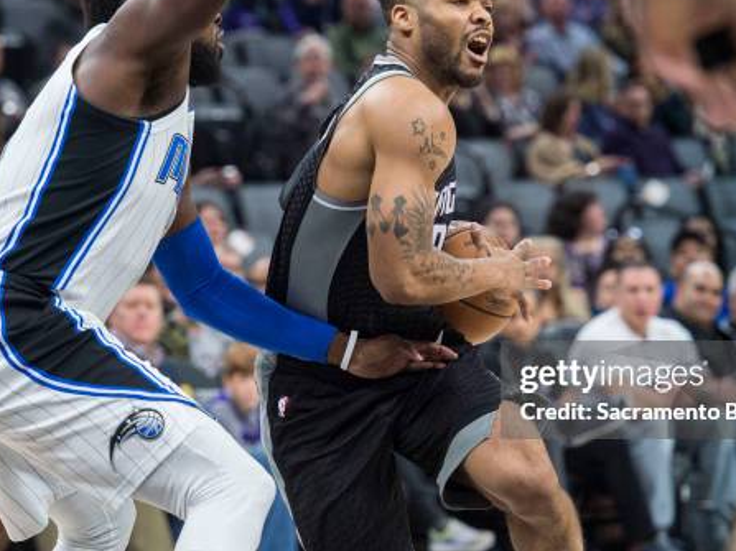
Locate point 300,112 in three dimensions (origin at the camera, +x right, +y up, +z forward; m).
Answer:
(-0.44, 1.06, 10.23)

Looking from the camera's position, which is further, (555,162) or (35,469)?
(555,162)

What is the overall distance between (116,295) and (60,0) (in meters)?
7.76

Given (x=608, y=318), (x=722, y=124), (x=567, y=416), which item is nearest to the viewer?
(x=722, y=124)

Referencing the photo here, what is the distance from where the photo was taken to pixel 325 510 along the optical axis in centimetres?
444

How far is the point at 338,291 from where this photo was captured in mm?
4528

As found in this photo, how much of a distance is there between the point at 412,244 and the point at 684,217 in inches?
271

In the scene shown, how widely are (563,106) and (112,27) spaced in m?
7.71

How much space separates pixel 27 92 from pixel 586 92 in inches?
184

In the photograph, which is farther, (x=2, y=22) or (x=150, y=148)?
(x=2, y=22)

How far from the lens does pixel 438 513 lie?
7696 millimetres

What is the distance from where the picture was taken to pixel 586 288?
9.80m

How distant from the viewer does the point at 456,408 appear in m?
4.49

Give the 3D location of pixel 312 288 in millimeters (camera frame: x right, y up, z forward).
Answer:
(-162, -38, 4565)

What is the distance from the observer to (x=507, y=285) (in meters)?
4.34

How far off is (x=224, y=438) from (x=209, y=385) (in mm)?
3563

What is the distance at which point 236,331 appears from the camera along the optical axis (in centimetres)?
460

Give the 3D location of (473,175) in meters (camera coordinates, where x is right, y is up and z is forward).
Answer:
(0.72, 0.69, 10.82)

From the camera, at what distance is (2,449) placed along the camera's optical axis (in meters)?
4.22

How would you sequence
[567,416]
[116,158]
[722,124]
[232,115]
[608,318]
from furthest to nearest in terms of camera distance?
[232,115], [608,318], [567,416], [116,158], [722,124]

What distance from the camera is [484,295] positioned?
4.49 meters

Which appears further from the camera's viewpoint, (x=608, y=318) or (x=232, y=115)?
(x=232, y=115)

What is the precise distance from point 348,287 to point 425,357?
0.30 meters
